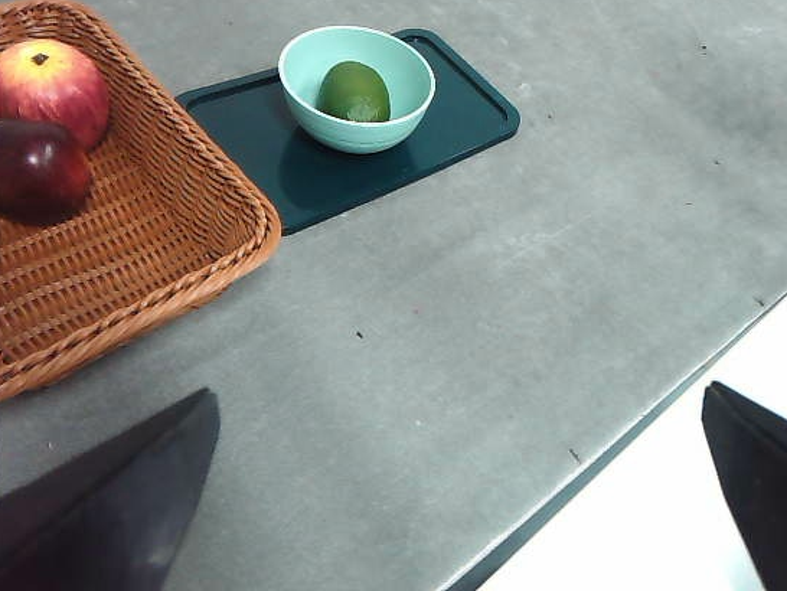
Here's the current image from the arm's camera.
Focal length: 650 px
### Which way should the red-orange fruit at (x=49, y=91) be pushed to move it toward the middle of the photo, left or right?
Right

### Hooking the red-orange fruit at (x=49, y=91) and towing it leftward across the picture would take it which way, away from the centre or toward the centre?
Away from the centre

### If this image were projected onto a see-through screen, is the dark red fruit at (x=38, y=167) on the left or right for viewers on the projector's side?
Left

